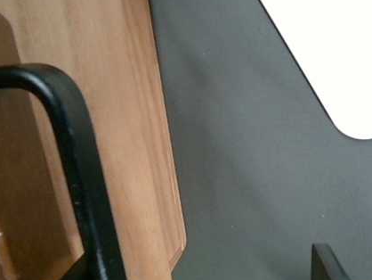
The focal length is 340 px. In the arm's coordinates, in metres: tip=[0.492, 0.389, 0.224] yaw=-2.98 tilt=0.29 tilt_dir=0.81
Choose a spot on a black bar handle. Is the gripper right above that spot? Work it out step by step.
Black bar handle: pixel (86, 186)
Spot straight below the gripper: (270, 116)
Gap right in the picture ≈ -0.029 m
Gap up in the picture ≈ 0.047 m (as if seen from straight overhead; perspective puts the point's pixel below the landing spot)
Picture right, in the arm's axes = (cos(yaw), sin(yaw)) = (cos(-2.98), sin(-2.98)) = (-0.987, -0.161)
Picture up, in the arm's axes = (-sin(yaw), cos(yaw)) = (0.161, -0.987)
Move = gap right · picture right + gap up · picture up = -0.029 · (-0.987, -0.161) + 0.047 · (0.161, -0.987) = (0.036, -0.042) m
New position = tip + move = (0.492, 0.389) + (0.036, -0.042) = (0.528, 0.347) m
Distance to move = √(0.036² + (-0.042)²) = 0.055 m
Lined up (within 0.02 m)? 0.055 ≥ 0.02, so no
